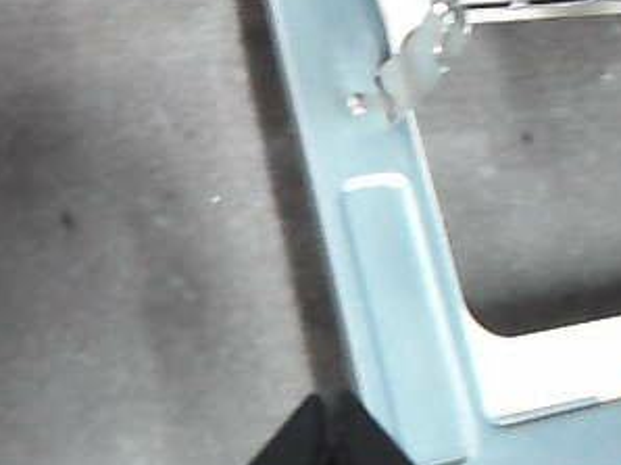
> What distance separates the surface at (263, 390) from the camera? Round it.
26 centimeters
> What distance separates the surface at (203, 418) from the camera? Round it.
25 centimeters
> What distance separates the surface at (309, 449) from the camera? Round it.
10 centimeters
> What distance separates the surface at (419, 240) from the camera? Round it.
24 centimeters
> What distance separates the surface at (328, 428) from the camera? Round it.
11 centimeters
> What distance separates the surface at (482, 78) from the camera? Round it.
31 centimeters
